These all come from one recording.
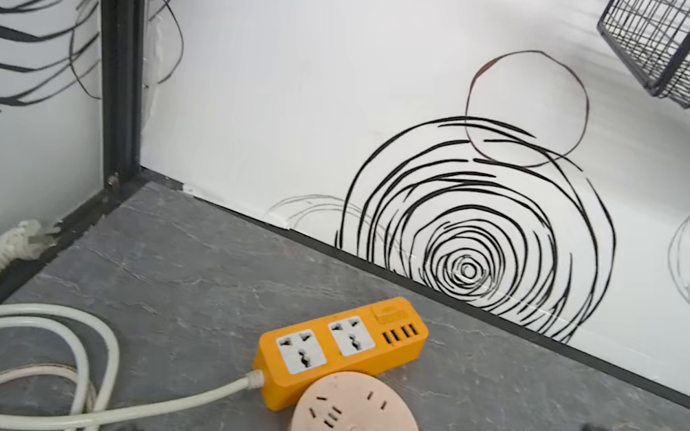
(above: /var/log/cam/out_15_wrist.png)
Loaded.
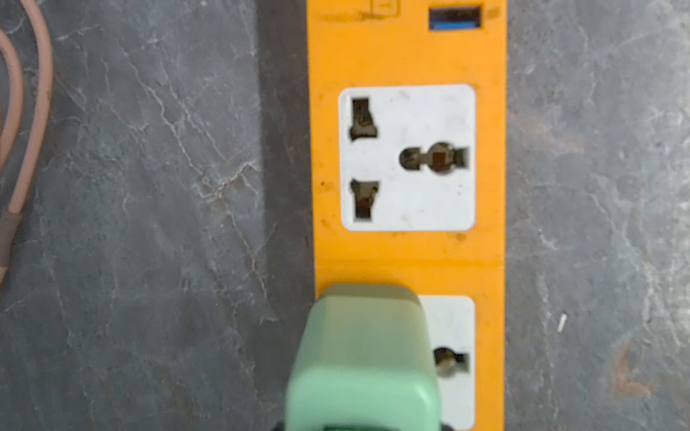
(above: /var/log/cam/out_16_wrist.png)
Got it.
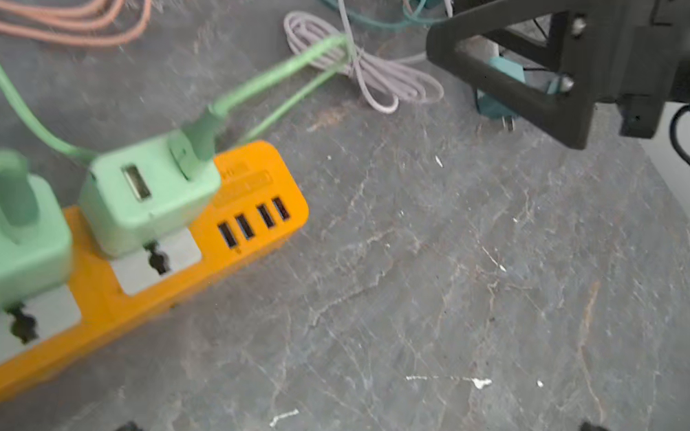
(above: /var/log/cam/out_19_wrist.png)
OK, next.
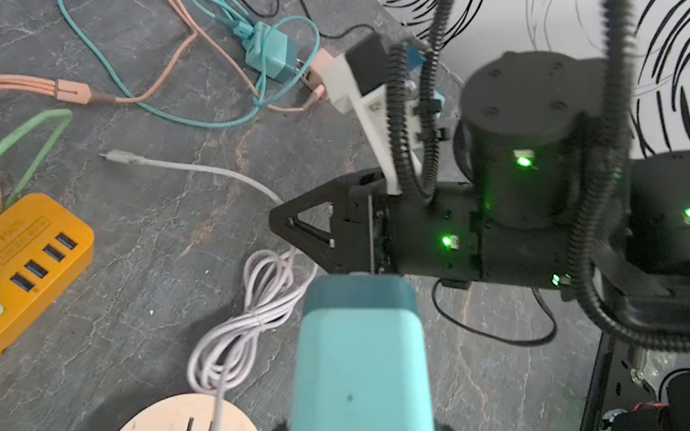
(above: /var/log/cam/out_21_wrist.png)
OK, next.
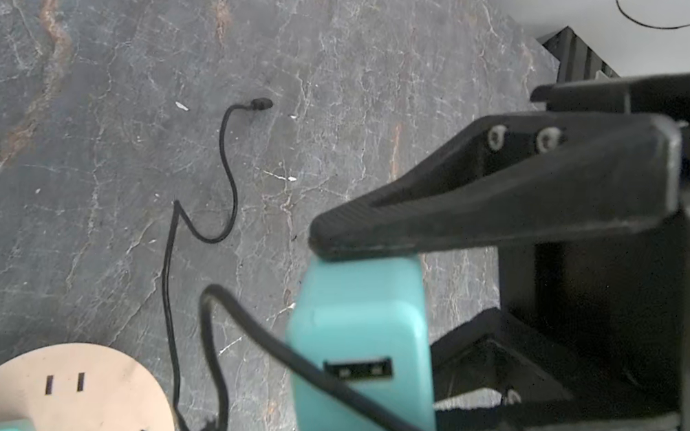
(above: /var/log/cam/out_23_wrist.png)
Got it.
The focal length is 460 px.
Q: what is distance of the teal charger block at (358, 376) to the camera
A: Roughly 8.9 cm from the viewpoint.
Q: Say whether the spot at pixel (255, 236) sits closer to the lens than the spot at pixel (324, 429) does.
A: No
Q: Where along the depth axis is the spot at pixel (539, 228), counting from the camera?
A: That's 9.6 cm.
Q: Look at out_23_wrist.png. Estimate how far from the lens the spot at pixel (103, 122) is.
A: It's roughly 29.2 cm from the lens.
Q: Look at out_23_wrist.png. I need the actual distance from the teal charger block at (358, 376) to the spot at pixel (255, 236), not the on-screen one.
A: Just about 23.9 cm.
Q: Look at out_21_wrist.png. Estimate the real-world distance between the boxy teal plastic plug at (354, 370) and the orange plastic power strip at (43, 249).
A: ~27.2 cm
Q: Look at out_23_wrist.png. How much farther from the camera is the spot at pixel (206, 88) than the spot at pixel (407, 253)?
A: Around 23.0 cm deeper.
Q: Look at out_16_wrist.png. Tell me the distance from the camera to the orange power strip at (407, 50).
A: Somewhere near 11.0 cm.
